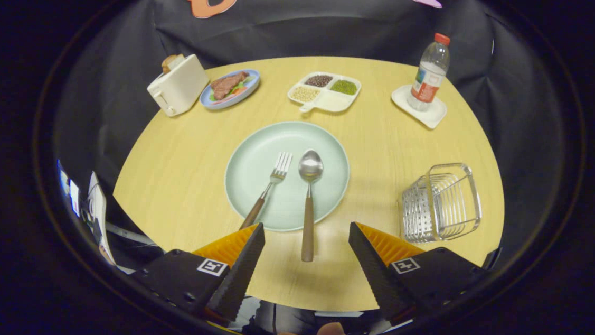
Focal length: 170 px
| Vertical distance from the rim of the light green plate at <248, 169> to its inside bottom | 1.9 cm |
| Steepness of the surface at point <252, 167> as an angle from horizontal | 3° |
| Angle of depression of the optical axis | 61° |
